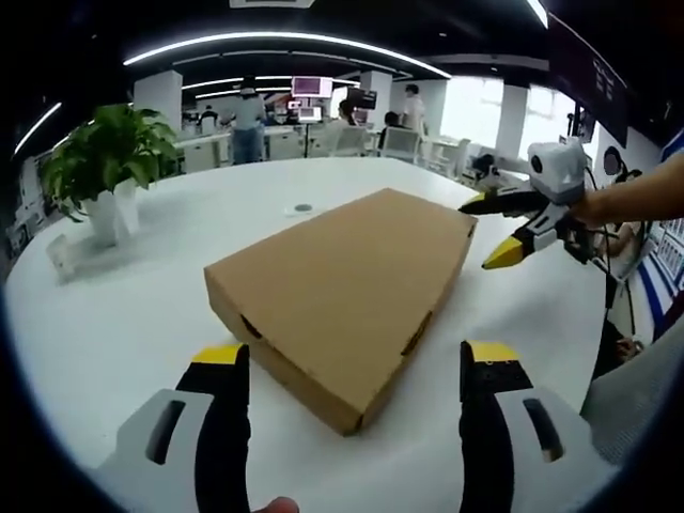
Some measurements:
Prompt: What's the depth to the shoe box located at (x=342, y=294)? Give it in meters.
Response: 0.146 m

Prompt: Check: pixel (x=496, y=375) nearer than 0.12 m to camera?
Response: Yes

